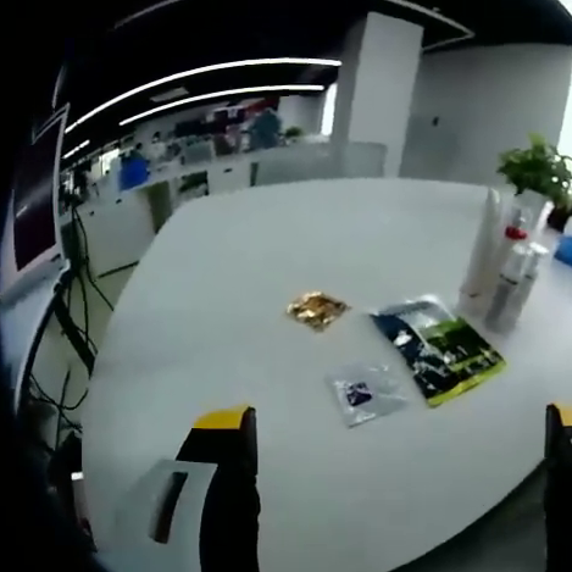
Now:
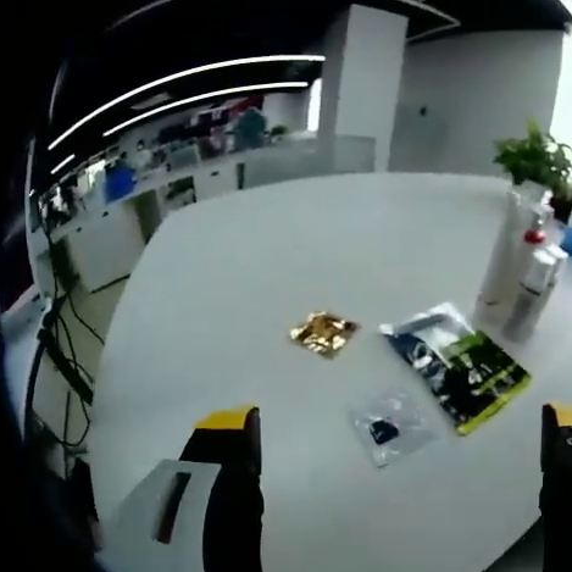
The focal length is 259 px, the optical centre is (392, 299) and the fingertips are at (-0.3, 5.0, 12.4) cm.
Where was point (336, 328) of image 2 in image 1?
[327, 306]
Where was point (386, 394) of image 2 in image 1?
[365, 365]
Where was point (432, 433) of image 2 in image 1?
[404, 402]
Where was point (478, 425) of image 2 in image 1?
[449, 399]
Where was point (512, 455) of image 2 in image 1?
[482, 431]
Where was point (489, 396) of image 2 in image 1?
[463, 375]
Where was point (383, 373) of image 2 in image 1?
[365, 347]
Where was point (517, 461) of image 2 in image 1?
[487, 437]
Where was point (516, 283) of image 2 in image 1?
[496, 275]
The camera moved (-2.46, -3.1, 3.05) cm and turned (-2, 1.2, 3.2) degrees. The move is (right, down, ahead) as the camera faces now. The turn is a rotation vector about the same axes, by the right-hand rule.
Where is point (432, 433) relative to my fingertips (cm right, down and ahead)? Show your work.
In image 1: (404, 402)
Lens distortion: too large to triangulate
Estimated depth ~ 21.3 cm
Right of the camera ~ 3.7 cm
Down from the camera ~ 12.3 cm
From the fingertips = (right, down, depth) - fingertips = (3.7, 12.3, 21.3) - (-0.3, 5.0, 12.4) = (4.0, 7.3, 8.9) cm
Would closing now pinch that exact spot? no
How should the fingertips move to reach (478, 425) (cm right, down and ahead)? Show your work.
In image 1: (449, 399)
Lens distortion: too large to triangulate
Estimated depth ~ 22.0 cm
Right of the camera ~ 8.4 cm
Down from the camera ~ 12.2 cm
From the fingertips = (right, down, depth) - fingertips = (8.4, 12.2, 22.0) - (-0.3, 5.0, 12.4) = (8.7, 7.2, 9.6) cm
Would closing now pinch that exact spot? no
